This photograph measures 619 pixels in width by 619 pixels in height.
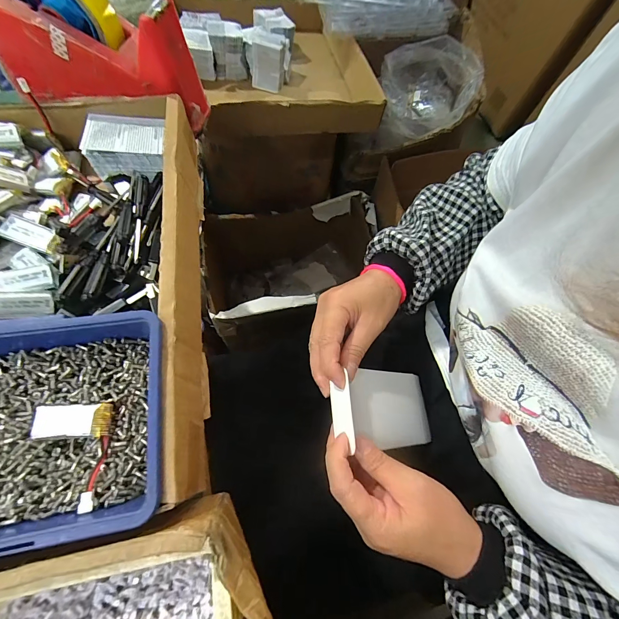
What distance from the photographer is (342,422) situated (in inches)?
10.04

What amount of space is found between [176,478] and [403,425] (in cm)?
20.9

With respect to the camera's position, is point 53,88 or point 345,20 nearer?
point 53,88

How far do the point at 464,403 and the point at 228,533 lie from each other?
0.222 meters

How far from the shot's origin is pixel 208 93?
23.71 inches

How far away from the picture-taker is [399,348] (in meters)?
0.360

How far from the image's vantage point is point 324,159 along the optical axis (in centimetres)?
73.3

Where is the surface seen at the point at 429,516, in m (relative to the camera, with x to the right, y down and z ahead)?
(0.081, 0.140, 0.211)

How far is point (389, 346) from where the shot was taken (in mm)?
364

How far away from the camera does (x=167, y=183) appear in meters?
0.255

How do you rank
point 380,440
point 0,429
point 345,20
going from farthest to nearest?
point 345,20, point 380,440, point 0,429

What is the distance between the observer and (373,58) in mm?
685

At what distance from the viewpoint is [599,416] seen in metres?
0.166

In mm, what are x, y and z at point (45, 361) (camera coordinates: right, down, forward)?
(-173, 34, 205)

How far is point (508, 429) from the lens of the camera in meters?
0.217

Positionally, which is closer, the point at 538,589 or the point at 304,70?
the point at 538,589

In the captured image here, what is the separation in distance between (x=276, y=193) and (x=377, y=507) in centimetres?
73.2

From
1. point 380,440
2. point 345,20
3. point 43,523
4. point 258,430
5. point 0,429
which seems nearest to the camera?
point 43,523

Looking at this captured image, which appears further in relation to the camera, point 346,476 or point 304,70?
point 304,70

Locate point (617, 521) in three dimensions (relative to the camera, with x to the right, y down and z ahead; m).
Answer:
(0.166, 0.115, 0.169)

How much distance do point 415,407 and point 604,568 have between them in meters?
0.164

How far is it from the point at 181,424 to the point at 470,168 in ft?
1.228

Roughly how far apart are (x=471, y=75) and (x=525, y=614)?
88.1 cm
